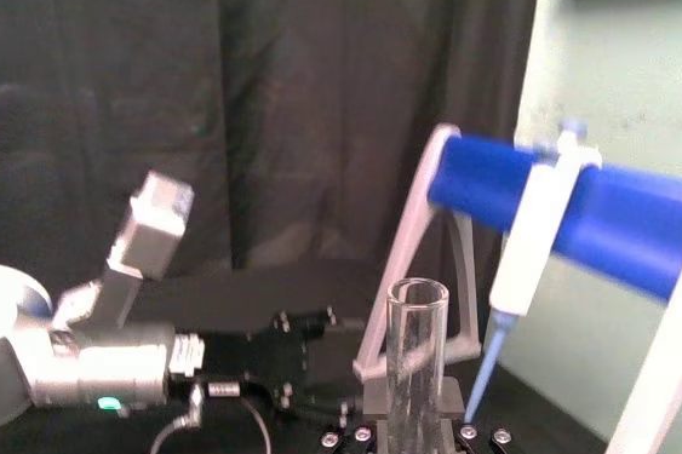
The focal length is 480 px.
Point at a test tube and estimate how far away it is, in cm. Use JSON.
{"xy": [422, 327], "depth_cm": 13.1}
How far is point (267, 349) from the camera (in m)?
0.359
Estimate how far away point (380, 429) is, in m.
0.140
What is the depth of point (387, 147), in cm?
81.9
